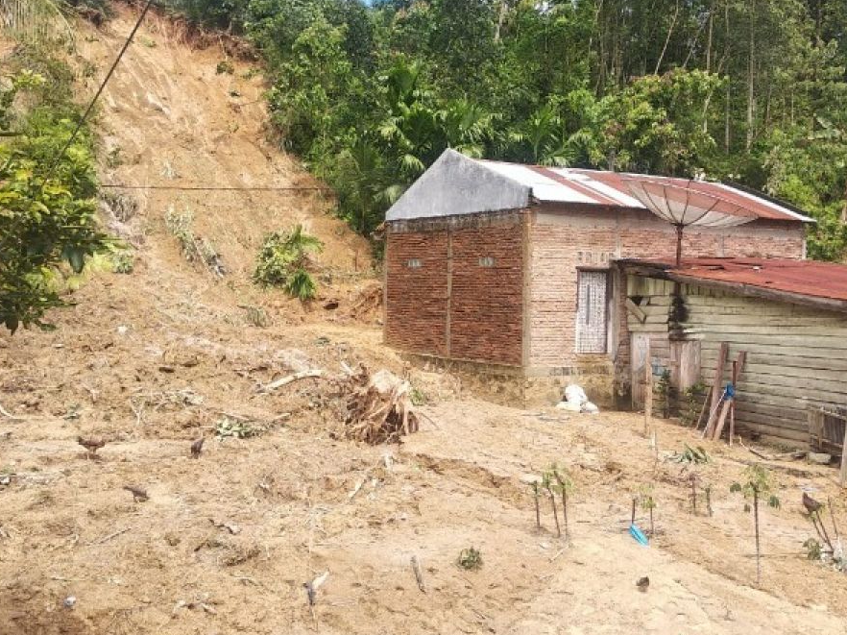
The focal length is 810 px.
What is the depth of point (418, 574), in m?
6.975
